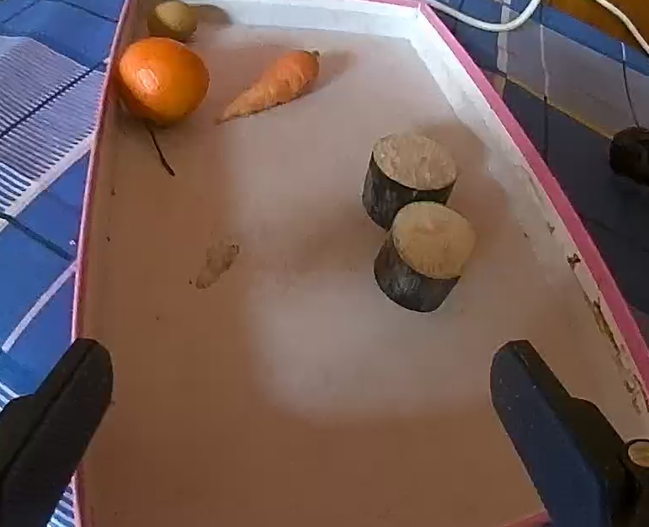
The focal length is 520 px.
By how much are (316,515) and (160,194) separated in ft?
0.43

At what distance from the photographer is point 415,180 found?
191 mm

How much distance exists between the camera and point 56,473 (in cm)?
7.8

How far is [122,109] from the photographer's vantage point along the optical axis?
0.21 metres

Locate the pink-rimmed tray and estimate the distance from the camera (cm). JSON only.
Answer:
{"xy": [514, 150], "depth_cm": 22.9}

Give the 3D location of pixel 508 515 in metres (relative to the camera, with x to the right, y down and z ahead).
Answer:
(0.060, 0.083, 0.147)

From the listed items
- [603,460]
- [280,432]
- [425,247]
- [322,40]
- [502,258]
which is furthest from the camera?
[322,40]

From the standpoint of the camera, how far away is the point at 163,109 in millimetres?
198

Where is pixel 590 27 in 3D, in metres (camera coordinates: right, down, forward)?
(0.276, -0.230, 0.436)

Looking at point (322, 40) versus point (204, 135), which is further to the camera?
point (322, 40)

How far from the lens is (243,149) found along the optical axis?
21.9 centimetres

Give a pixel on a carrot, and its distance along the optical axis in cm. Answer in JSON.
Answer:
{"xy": [273, 84], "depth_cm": 23.2}

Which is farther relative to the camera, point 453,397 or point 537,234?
point 537,234

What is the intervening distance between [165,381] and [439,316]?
100mm

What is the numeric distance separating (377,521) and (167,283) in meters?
0.10

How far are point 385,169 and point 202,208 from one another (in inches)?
2.82

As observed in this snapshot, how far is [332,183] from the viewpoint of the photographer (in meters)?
0.22

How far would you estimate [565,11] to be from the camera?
460 millimetres

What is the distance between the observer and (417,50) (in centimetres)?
30.4

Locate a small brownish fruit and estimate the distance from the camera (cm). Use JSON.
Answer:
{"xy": [172, 18], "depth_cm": 24.4}
